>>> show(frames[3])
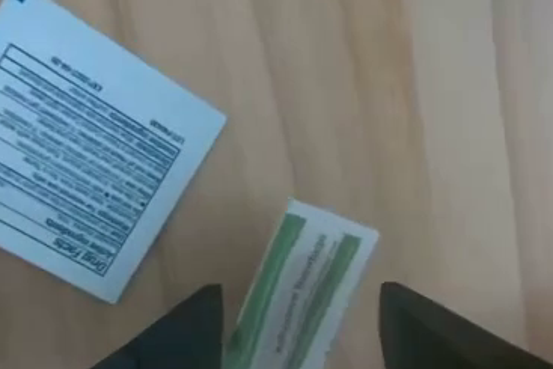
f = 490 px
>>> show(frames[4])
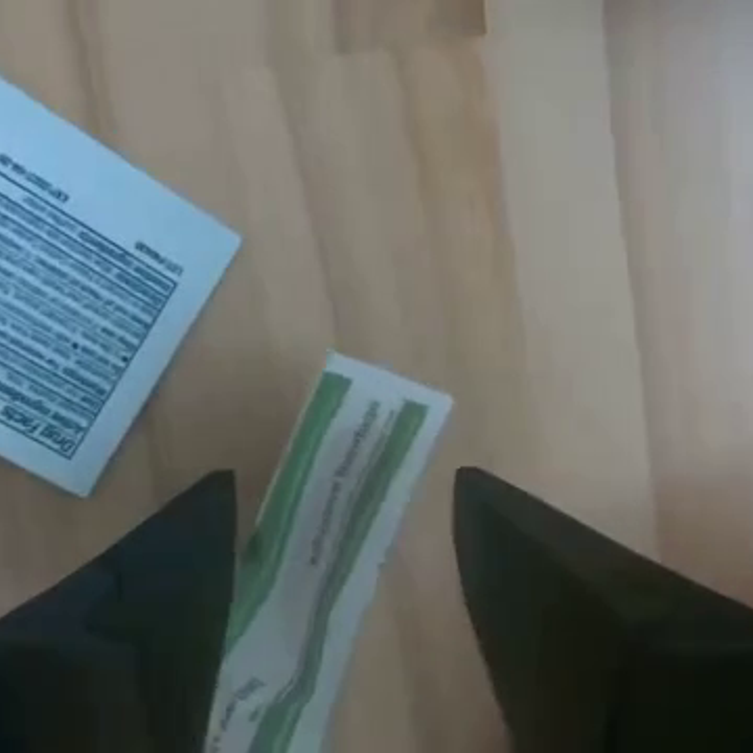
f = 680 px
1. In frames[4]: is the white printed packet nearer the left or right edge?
Left.
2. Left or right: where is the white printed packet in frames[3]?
Left.
